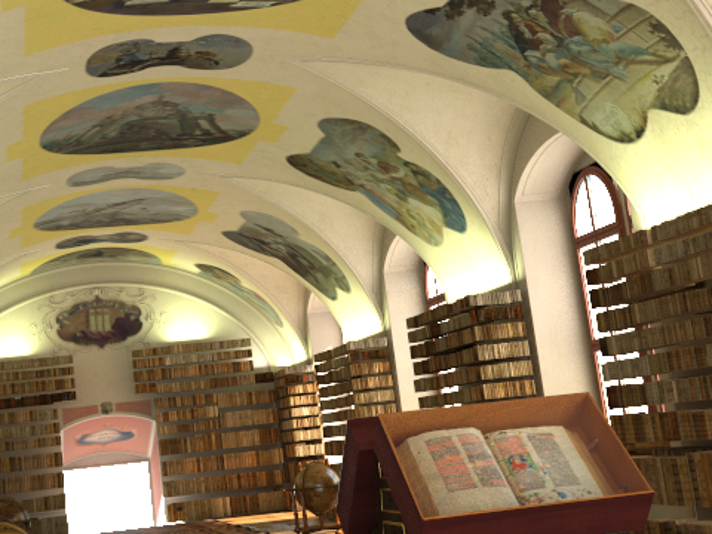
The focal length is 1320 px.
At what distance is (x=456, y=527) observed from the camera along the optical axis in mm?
6850

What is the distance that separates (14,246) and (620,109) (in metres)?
18.8

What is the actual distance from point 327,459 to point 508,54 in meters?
21.0

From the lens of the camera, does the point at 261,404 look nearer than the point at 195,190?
No

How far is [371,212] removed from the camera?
995 inches

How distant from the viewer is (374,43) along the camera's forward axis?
1790 centimetres

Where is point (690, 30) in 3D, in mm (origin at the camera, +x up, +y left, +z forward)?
(2502, -3504, 14157)

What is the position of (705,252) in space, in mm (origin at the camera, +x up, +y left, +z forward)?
(171, -3772, 14815)

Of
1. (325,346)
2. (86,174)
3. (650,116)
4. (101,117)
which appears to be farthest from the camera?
(325,346)

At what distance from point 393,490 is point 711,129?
917cm

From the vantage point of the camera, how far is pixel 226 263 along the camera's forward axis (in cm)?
3539

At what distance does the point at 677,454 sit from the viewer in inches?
640

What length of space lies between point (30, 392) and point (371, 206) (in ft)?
48.9

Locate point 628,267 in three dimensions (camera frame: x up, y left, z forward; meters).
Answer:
(0.01, -3.20, 16.04)

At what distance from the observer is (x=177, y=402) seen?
120 feet

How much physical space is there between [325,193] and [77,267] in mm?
13921

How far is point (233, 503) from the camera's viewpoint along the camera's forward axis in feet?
119

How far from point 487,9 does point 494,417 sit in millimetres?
9345

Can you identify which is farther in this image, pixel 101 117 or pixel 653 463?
pixel 101 117

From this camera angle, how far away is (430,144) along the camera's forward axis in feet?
68.6

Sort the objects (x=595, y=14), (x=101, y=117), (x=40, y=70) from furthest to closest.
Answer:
(x=101, y=117)
(x=40, y=70)
(x=595, y=14)

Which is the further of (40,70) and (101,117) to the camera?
(101,117)

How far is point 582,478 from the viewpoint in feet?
23.4
